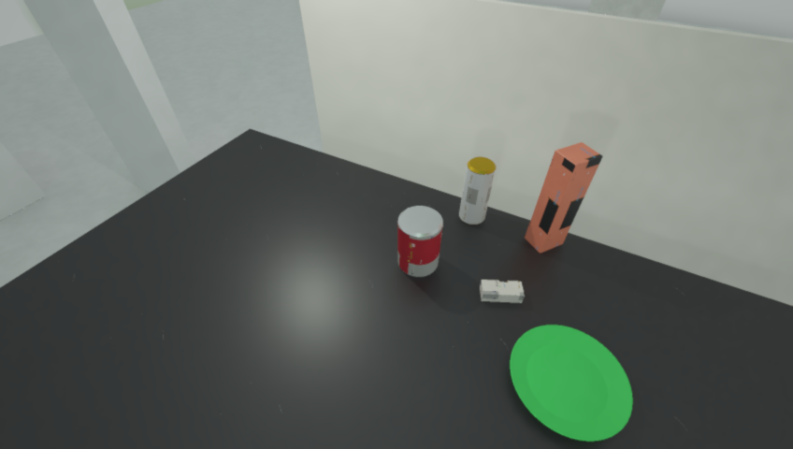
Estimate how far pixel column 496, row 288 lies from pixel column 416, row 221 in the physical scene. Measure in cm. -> 17.4 centimetres
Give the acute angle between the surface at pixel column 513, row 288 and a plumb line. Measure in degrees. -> 90 deg
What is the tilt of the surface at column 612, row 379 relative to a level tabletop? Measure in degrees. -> 27 deg
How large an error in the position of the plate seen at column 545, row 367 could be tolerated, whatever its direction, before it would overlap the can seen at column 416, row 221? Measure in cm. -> 18.1 centimetres
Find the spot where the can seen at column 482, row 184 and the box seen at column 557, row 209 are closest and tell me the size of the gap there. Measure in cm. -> 8.6 centimetres
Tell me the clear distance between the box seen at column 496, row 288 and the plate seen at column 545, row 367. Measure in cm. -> 5.5 centimetres
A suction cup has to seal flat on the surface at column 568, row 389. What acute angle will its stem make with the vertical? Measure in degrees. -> 0 deg
